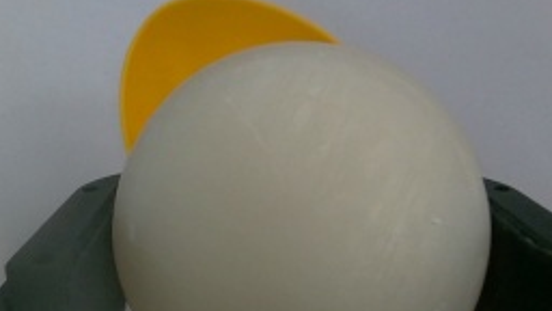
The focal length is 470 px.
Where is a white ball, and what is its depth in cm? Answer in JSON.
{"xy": [302, 212], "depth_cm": 6.4}
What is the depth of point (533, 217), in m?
0.077
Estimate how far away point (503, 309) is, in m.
0.079
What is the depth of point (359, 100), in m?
0.069
